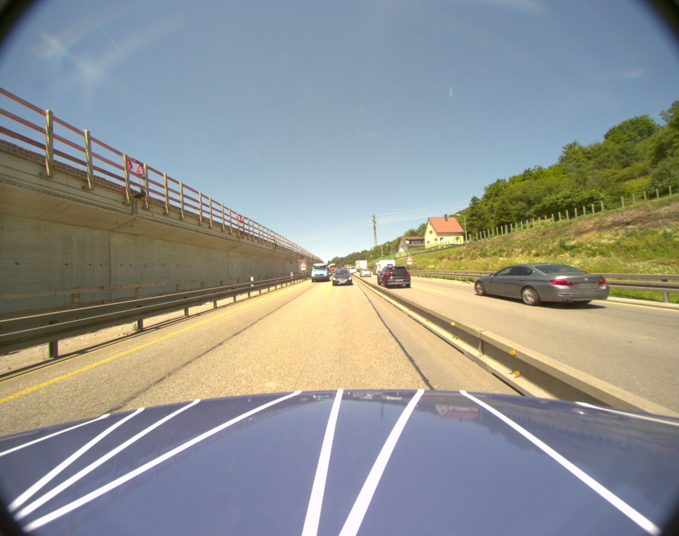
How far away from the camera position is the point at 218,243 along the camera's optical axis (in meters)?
16.9

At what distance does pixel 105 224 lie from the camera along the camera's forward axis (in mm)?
8973

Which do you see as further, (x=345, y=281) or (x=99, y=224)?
(x=345, y=281)

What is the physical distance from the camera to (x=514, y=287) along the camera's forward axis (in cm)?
885

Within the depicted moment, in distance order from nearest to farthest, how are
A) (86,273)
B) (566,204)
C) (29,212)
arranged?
(29,212) → (86,273) → (566,204)

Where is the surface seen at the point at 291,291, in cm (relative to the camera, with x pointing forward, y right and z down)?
(1906, -393, 163)

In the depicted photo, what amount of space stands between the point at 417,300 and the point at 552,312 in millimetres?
4821

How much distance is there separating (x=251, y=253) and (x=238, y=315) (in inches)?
630

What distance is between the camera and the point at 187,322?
832cm

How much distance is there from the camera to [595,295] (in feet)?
20.0

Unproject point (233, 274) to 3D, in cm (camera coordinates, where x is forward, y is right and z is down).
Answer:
(2021, -913, 36)

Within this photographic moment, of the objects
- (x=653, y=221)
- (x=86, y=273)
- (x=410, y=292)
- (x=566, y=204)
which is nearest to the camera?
(x=86, y=273)

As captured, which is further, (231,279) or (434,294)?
(231,279)

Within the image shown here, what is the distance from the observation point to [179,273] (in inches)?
537

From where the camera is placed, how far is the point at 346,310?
926 cm

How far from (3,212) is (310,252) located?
55.7 metres

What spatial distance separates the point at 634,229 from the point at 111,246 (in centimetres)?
3022

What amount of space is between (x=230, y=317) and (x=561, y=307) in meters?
10.8

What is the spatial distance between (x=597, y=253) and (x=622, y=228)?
327 centimetres

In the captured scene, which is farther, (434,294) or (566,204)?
(566,204)

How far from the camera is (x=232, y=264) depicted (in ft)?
66.1

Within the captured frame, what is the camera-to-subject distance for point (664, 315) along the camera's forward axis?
6.59m

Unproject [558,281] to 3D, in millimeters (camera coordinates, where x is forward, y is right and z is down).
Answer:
(7122, 6501, 327)
